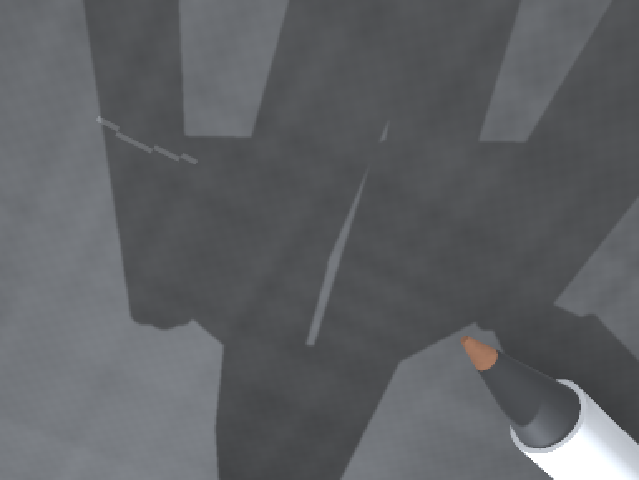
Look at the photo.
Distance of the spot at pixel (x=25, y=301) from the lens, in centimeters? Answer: 10.6 cm
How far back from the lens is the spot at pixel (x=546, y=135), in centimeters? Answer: 9.5 cm
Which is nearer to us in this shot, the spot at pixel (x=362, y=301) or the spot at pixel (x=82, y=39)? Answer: the spot at pixel (x=82, y=39)
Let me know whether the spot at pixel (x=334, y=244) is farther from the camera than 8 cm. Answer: yes
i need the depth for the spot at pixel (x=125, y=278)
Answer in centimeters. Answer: 10.5 cm
